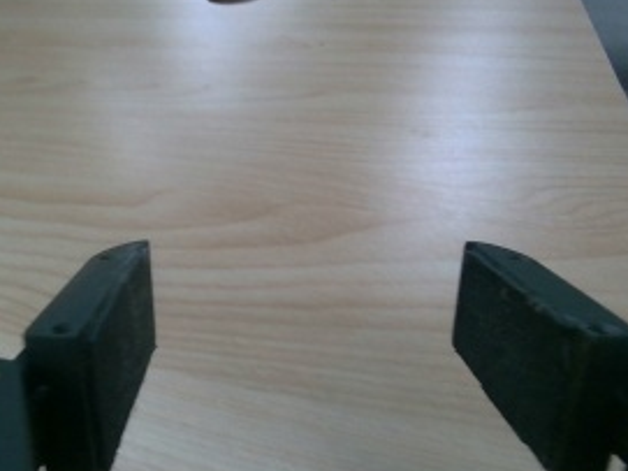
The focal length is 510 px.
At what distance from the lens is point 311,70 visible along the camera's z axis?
299mm

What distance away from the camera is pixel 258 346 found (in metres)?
0.156

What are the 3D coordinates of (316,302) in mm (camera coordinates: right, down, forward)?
(0, 23, 169)

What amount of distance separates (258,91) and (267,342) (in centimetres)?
17.0

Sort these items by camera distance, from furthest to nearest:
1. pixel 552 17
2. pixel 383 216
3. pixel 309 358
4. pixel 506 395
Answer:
pixel 552 17 → pixel 383 216 → pixel 309 358 → pixel 506 395

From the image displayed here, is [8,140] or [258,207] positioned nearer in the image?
[258,207]

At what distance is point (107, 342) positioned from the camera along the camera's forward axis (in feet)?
0.228

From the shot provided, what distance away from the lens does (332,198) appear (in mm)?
210

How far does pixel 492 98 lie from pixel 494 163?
0.058 meters

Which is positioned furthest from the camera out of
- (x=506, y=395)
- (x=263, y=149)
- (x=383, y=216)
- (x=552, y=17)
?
(x=552, y=17)

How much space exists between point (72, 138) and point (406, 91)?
0.177m

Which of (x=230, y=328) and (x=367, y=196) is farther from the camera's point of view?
(x=367, y=196)

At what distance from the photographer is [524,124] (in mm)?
248

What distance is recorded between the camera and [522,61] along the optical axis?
29.6cm

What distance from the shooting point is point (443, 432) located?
13.6 cm

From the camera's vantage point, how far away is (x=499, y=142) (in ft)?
0.779

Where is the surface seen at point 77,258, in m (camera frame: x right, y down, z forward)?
(-0.091, 0.009, 0.186)

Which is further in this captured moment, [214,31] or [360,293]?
[214,31]

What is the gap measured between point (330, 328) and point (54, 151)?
174 millimetres

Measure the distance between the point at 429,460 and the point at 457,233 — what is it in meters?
0.089

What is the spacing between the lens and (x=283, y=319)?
16.4 cm

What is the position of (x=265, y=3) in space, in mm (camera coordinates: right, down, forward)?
(-38, -179, 392)

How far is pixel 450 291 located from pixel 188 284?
0.294 ft
